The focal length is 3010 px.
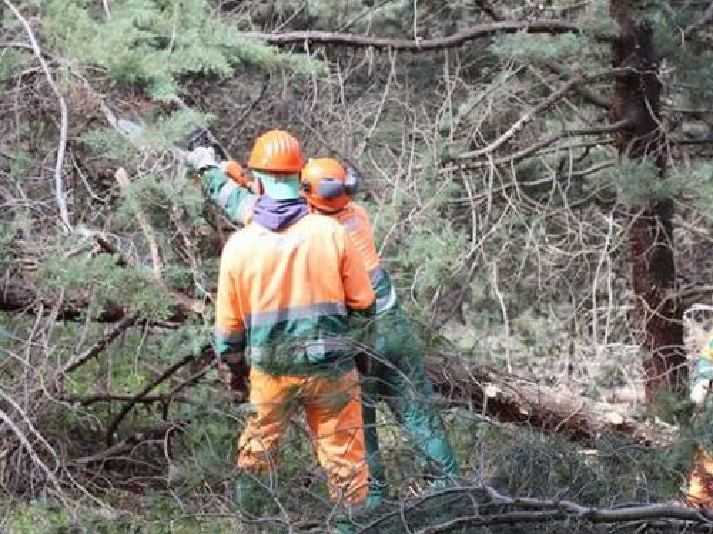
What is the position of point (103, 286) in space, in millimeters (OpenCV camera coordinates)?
(-1256, 99, 14978)

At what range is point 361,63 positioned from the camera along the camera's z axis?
2162cm

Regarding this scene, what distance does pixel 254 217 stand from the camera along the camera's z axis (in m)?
14.3

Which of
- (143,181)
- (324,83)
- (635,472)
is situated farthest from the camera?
(324,83)

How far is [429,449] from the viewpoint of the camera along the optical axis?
11631 mm

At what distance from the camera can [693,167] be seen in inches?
810

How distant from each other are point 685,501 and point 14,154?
6535 millimetres

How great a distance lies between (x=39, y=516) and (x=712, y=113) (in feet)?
30.1

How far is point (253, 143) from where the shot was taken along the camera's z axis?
63.2ft

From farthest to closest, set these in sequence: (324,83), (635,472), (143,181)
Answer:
(324,83)
(143,181)
(635,472)

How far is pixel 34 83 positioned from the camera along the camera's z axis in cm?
1630

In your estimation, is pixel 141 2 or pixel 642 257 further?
pixel 642 257

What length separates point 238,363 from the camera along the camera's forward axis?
568 inches

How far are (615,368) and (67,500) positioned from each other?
29.7 ft

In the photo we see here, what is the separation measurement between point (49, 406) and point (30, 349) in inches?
12.9

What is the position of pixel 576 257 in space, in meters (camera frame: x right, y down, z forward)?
(1.64, -0.07, 22.38)

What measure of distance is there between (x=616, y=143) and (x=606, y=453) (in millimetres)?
10650

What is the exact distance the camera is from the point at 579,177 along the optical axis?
24533 millimetres

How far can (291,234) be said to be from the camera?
14077 mm

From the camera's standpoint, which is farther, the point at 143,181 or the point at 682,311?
the point at 682,311

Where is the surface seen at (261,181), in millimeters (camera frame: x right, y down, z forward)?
(-464, -419, 14767)

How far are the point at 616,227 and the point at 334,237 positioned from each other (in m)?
8.49

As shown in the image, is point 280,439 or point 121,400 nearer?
point 280,439
